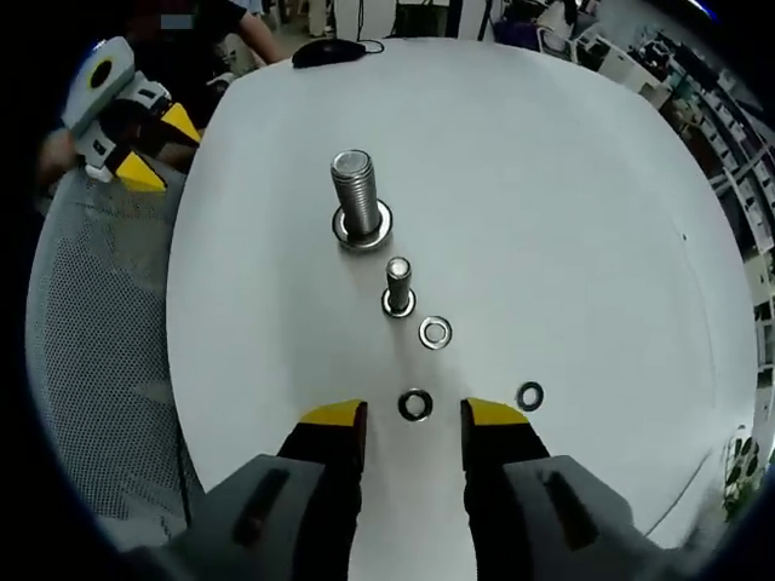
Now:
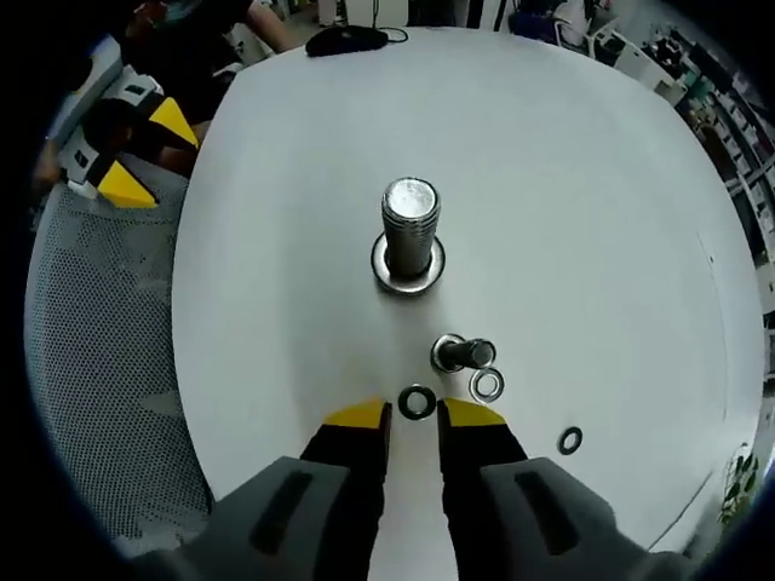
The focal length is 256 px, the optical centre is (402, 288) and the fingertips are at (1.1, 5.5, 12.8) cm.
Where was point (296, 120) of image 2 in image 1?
[282, 123]
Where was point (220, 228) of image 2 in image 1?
[214, 214]
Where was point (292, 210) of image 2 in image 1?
[280, 202]
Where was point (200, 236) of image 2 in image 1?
[196, 223]
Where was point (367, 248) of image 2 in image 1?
[330, 217]
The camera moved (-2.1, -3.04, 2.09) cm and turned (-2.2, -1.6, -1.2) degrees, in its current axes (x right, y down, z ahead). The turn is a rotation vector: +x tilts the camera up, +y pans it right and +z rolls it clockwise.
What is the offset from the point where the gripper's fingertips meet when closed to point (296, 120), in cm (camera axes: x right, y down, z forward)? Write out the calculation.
Match in image 1: (282, 123)
Lens distortion: too large to triangulate
Depth by eye ≈ 17.8 cm
Right of the camera ≈ -9.6 cm
Down from the camera ≈ -15.1 cm
From the fingertips = (right, down, depth) - fingertips = (-9.6, -15.1, 17.8) - (1.1, 5.5, 12.8) = (-10.7, -20.6, 5.0) cm
Would closing now pinch that exact spot? no
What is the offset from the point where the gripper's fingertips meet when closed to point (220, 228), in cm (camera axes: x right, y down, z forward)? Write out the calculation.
Match in image 1: (214, 214)
Lens distortion: too large to triangulate
Depth by eye ≈ 15.1 cm
Right of the camera ≈ -13.5 cm
Down from the camera ≈ -4.5 cm
From the fingertips = (right, down, depth) - fingertips = (-13.5, -4.5, 15.1) - (1.1, 5.5, 12.8) = (-14.6, -10.0, 2.3) cm
Would closing now pinch that exact spot? no
